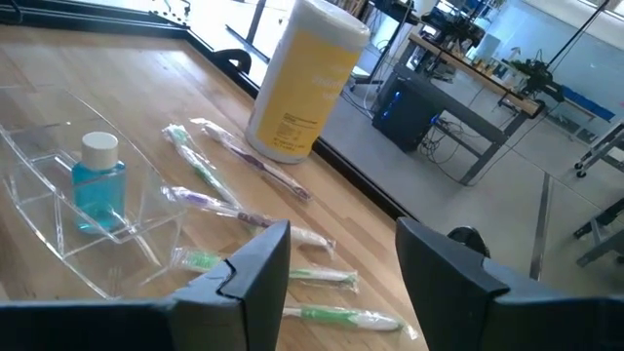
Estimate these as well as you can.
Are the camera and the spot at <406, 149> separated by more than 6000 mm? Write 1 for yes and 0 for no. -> 0
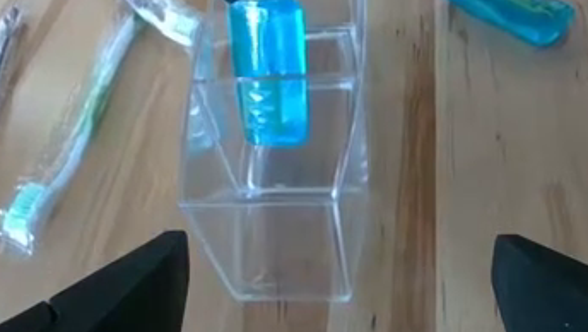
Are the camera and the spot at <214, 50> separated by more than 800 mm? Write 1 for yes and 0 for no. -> 0
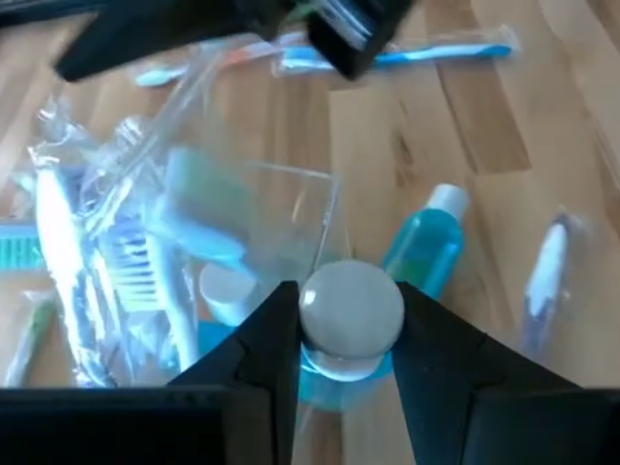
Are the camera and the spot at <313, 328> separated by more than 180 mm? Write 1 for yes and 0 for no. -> 0
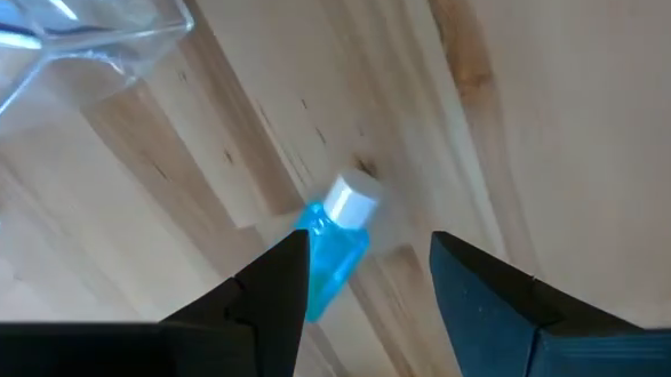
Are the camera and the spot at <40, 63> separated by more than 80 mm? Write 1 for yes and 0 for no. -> 1
